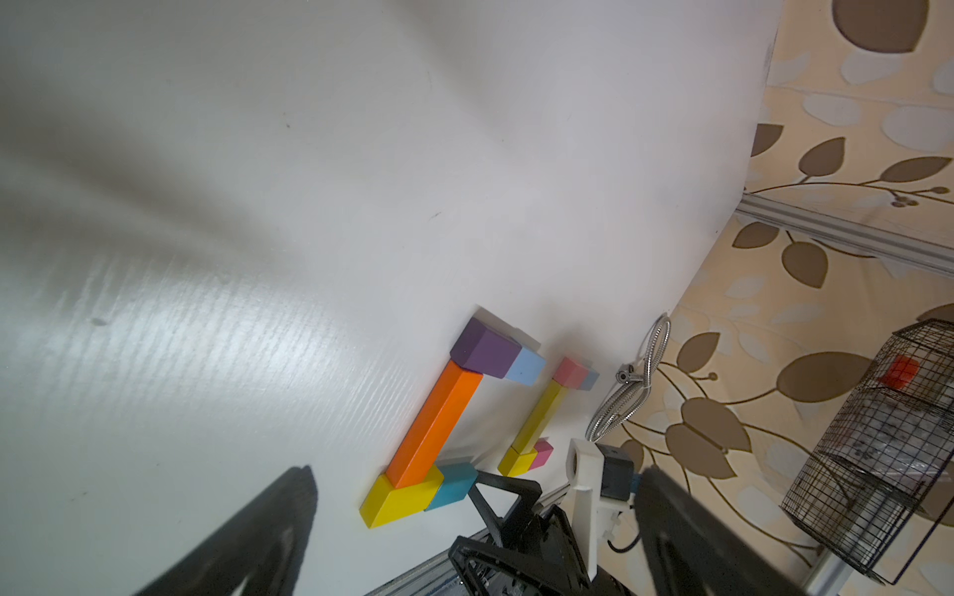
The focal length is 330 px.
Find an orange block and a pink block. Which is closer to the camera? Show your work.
Orange block: at (455, 388), depth: about 22.5 cm
Pink block: at (544, 454), depth: about 45.3 cm
Comparison: 22.5 < 45.3
Answer: orange block
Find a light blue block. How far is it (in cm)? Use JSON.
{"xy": [458, 473], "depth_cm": 29.8}
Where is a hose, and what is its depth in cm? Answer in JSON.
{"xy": [631, 396], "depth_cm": 63.9}
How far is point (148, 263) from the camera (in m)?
0.099
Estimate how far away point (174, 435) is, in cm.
12.5
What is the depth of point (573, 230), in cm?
26.6
